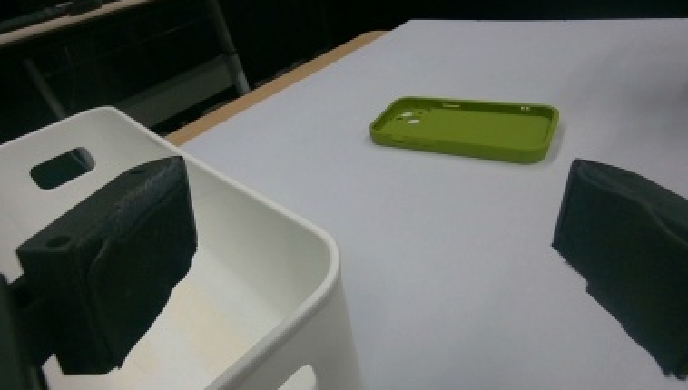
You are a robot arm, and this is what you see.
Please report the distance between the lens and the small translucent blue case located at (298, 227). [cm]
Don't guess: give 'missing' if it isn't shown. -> missing
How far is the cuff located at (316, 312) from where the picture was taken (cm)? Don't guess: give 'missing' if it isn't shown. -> missing
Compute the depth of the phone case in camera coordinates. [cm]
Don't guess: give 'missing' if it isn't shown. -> 34.6
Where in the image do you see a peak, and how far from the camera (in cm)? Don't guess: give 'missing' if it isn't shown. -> missing
